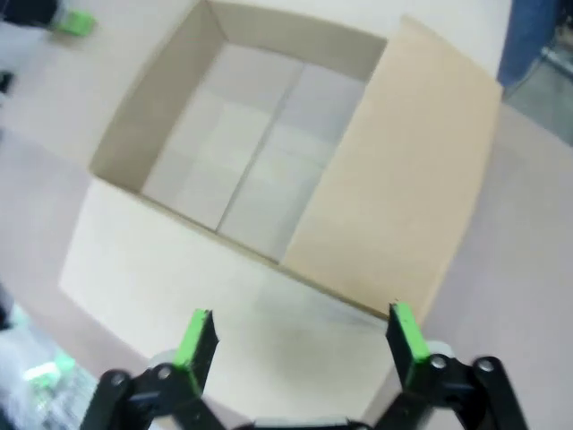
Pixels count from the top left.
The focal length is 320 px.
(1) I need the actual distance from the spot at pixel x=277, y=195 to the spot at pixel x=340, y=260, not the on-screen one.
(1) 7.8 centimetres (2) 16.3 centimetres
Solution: 2
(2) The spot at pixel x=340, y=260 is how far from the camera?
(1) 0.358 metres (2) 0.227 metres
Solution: 2
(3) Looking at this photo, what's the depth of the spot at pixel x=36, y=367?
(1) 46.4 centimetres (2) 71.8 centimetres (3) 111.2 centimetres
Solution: 1
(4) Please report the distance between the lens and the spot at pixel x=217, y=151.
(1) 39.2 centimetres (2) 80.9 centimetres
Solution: 1
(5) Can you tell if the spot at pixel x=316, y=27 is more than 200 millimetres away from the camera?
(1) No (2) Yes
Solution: 2
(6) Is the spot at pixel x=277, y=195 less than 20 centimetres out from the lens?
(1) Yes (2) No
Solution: 2
